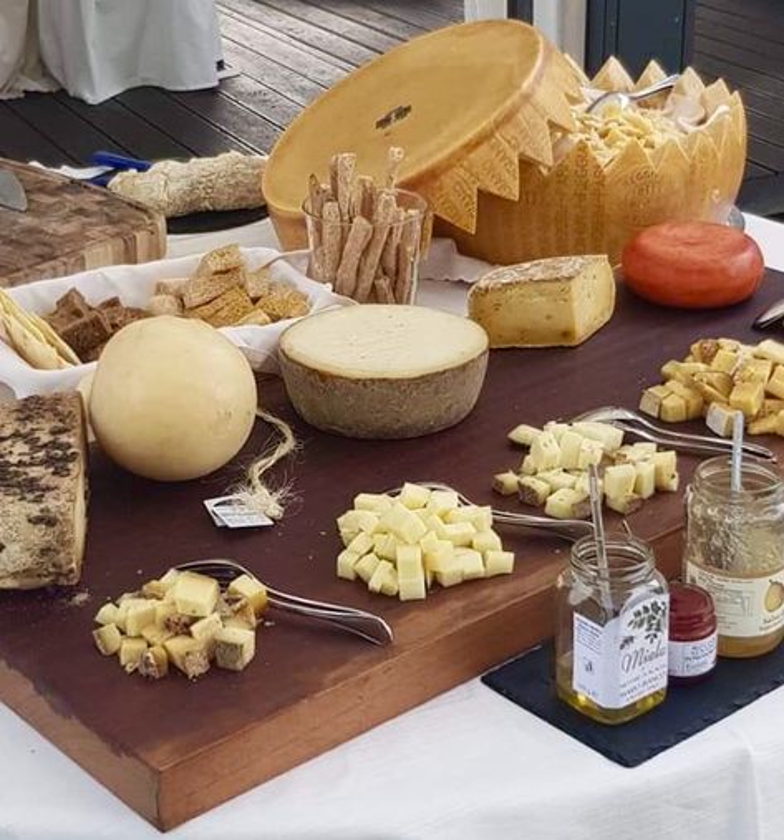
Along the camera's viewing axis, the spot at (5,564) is 2.04 m out.
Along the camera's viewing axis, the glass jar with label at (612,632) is 1.89 m out.
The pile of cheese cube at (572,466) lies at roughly 2.21 m from the camera.
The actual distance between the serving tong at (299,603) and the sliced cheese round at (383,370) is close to 0.36 m.
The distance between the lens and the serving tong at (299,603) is 2.03 m.
